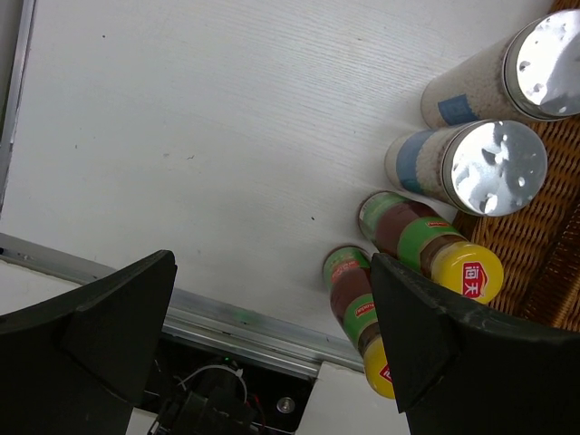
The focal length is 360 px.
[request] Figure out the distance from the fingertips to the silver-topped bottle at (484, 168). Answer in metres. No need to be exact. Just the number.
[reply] 0.14
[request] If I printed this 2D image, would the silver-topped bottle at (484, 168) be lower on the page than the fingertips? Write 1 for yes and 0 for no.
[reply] 0
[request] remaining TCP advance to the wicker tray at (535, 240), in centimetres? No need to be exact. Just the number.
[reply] 13
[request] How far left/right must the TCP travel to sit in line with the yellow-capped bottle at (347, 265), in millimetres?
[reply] 59 right
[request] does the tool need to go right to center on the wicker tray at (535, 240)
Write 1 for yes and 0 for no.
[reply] 1
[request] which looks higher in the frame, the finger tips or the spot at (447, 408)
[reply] the finger tips
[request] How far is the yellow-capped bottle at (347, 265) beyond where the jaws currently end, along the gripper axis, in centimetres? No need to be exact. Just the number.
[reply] 8
